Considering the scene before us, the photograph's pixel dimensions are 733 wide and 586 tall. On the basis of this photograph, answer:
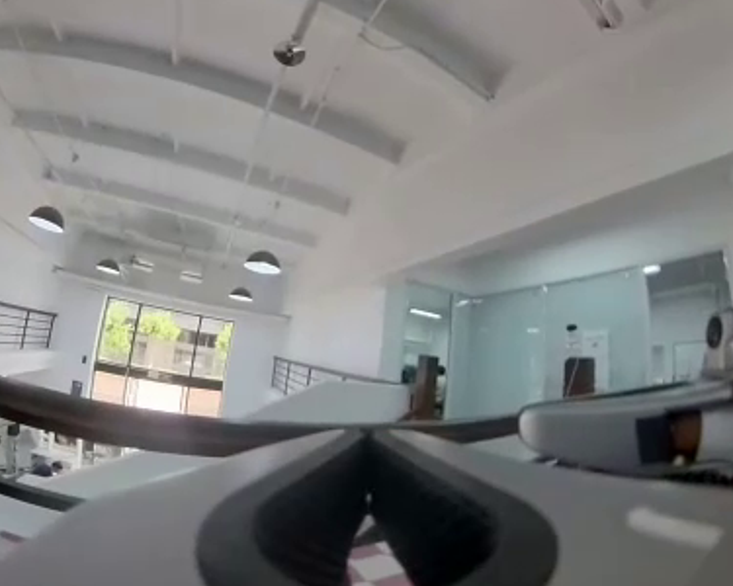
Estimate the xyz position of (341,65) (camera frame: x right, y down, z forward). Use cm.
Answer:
(-22.5, -208.4, 227.6)

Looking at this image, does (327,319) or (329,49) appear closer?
(329,49)

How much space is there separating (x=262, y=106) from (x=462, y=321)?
3921mm

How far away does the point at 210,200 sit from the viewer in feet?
14.772

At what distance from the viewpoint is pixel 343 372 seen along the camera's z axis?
4.108m

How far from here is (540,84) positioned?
6.332 ft

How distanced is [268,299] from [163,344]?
237.2 cm

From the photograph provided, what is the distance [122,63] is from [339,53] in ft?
7.198

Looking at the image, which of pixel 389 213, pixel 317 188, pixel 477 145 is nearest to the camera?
pixel 477 145

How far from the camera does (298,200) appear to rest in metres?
4.270

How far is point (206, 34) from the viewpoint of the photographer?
1.911 metres

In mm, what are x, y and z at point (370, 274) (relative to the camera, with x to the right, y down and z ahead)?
(51, -235, 3699)

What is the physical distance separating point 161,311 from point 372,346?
4506mm

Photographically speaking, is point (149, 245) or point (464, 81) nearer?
point (464, 81)

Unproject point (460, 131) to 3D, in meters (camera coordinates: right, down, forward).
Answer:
(0.965, -1.645, 2.710)

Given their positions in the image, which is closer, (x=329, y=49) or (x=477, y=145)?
(x=329, y=49)

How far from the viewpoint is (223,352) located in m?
5.615

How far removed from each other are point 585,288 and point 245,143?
4.624m

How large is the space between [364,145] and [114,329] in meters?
5.962

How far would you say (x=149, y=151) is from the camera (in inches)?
125.61

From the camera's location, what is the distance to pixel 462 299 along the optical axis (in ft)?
14.688

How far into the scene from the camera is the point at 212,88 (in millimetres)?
2388

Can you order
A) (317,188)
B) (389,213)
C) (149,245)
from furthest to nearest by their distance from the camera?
1. (149,245)
2. (317,188)
3. (389,213)
